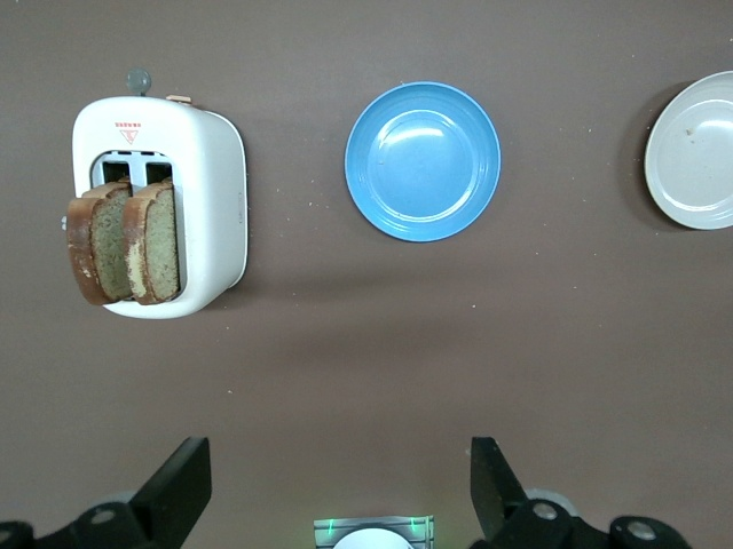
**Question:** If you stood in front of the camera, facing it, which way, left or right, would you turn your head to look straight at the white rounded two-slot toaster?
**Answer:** right

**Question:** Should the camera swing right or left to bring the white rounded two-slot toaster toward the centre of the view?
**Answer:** left

